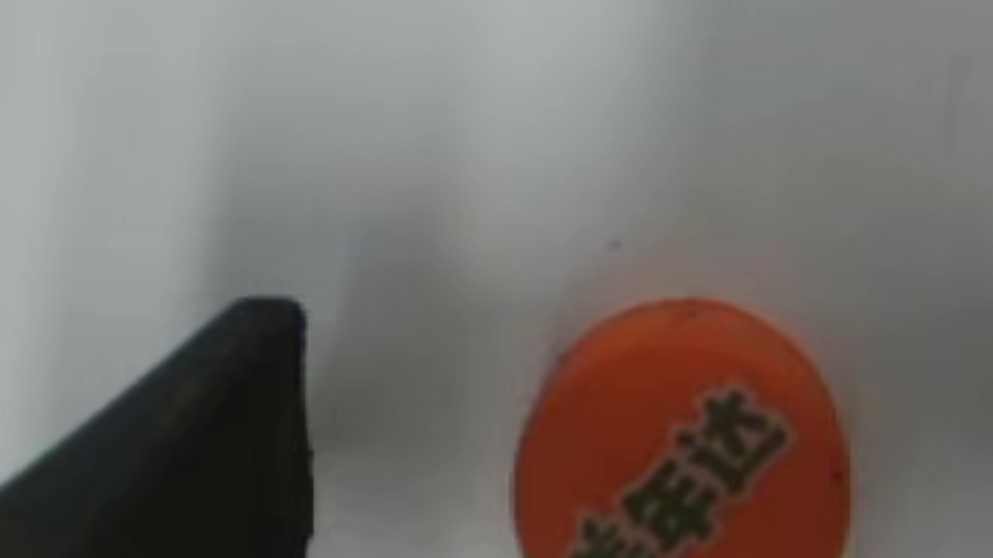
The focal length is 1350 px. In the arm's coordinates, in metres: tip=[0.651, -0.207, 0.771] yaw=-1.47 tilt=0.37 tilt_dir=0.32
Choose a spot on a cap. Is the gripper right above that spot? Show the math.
Cap: at (680, 482)
Where the gripper would land: (680, 397)
Error right in the image ≈ 0.001 m
Error up in the image ≈ -0.003 m
Image right, in the arm's axes = (cos(yaw), sin(yaw)) = (cos(-1.47), sin(-1.47)) = (0.101, -0.995)
Image up, in the arm's axes = (-sin(yaw), cos(yaw)) = (0.995, 0.101)
Move = error right × image right + error up × image up = 0.001 × (0.101, -0.995) + (-0.003) × (0.995, 0.101) = (-0.003, -0.001) m
Target = tip + move = (0.651, -0.207) + (-0.003, -0.001) = (0.648, -0.208) m
Distance to move = √((-0.003)² + (-0.001)²) = 0.003 m
Lined up (within 0.02 m)? 0.003 < 0.02, so yes
